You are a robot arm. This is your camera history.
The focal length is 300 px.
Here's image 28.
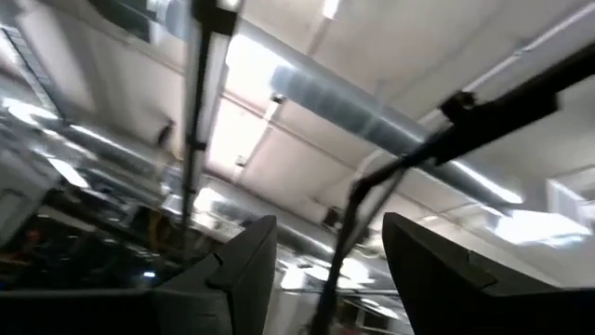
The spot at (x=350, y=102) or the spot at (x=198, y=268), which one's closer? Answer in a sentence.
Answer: Depth-wise, of the spot at (x=198, y=268) and the spot at (x=350, y=102), the nearer is the spot at (x=198, y=268).
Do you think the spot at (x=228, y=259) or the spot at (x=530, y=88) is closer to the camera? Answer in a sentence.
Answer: Depth-wise, of the spot at (x=228, y=259) and the spot at (x=530, y=88), the nearer is the spot at (x=228, y=259).
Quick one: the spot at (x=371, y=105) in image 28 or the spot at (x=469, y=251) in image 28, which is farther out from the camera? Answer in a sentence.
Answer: Of the pair the spot at (x=469, y=251) in image 28 and the spot at (x=371, y=105) in image 28, the one farther out is the spot at (x=371, y=105) in image 28.
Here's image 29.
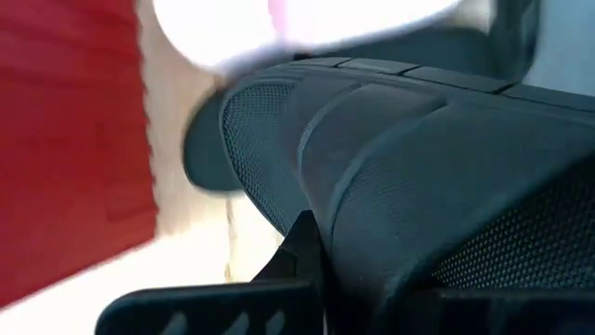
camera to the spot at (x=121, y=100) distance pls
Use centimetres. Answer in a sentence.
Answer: Measured from the camera, the spot at (x=121, y=100) is 28.3 centimeters away.
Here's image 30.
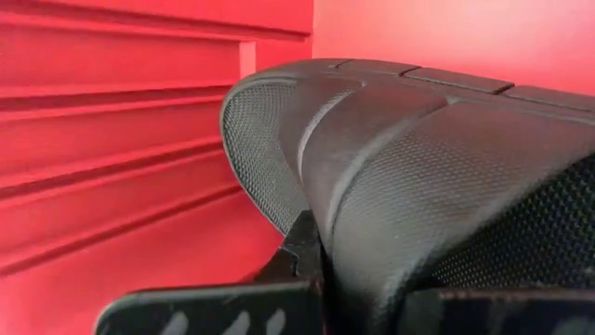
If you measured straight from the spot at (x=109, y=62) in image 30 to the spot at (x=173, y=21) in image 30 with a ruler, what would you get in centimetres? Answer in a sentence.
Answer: Going straight from the spot at (x=109, y=62) in image 30 to the spot at (x=173, y=21) in image 30 covers 3.6 centimeters.
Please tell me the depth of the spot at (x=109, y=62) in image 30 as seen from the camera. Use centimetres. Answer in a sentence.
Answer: The spot at (x=109, y=62) in image 30 lies at roughly 12.9 centimeters from the camera.
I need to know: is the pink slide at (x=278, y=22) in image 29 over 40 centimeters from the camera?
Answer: No.
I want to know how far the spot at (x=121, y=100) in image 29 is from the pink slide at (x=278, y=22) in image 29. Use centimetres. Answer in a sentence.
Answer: The actual distance between the spot at (x=121, y=100) in image 29 and the pink slide at (x=278, y=22) in image 29 is close to 16.8 centimeters.
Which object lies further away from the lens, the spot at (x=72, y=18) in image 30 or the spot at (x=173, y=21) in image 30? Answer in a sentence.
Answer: When the spot at (x=72, y=18) in image 30 and the spot at (x=173, y=21) in image 30 are compared by camera distance, the farther is the spot at (x=173, y=21) in image 30.
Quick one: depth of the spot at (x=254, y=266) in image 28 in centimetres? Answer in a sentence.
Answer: The depth of the spot at (x=254, y=266) in image 28 is 7.7 centimeters.
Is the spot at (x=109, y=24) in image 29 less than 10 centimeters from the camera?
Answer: No.
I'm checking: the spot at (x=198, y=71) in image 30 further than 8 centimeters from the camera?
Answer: Yes.
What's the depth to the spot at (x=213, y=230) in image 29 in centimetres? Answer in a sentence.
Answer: From where the picture was taken, the spot at (x=213, y=230) in image 29 is about 31.2 centimeters away.
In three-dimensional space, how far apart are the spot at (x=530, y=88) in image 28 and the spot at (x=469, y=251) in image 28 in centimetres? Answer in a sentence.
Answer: The distance separating the spot at (x=530, y=88) in image 28 and the spot at (x=469, y=251) in image 28 is roughly 53.6 centimeters.
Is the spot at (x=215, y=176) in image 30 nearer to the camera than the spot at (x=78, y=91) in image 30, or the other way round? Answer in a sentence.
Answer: Comparing the spot at (x=78, y=91) in image 30 and the spot at (x=215, y=176) in image 30, the smaller distance from the camera belongs to the spot at (x=78, y=91) in image 30.
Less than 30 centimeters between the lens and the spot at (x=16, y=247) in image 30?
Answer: Yes.
